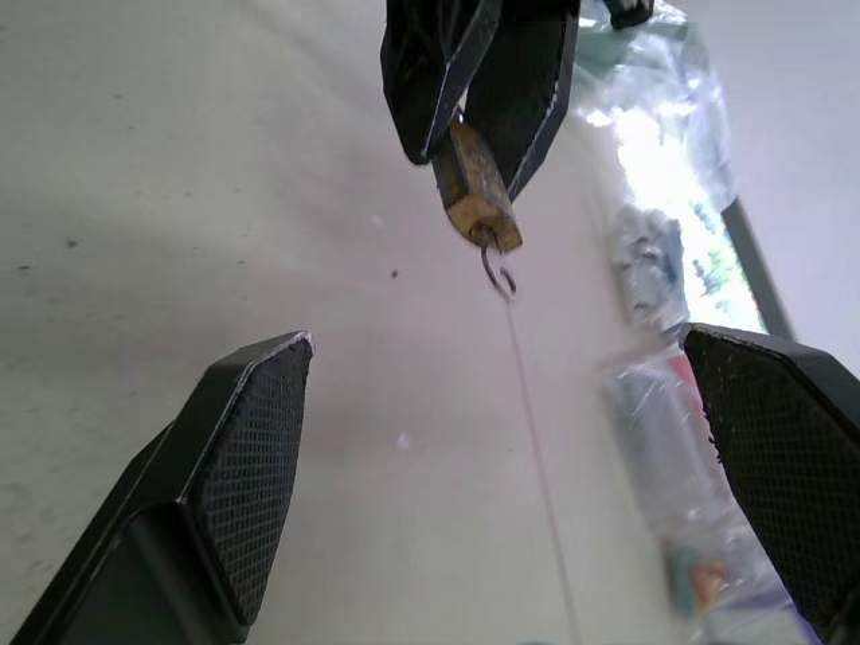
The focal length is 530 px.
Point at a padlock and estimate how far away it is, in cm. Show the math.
Location: (473, 182)
Opposite edges: (447, 132), (497, 250)
Apparent size = √((497 − 447)² + (250 − 132)²) = 128 px
Actual size ≈ 2.8 cm
Distance = focal length × actual size / apparent size = 530 × 2.8 / 128 = 11.6 cm
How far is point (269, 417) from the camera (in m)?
0.078
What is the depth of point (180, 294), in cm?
15.3
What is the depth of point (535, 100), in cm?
12.7
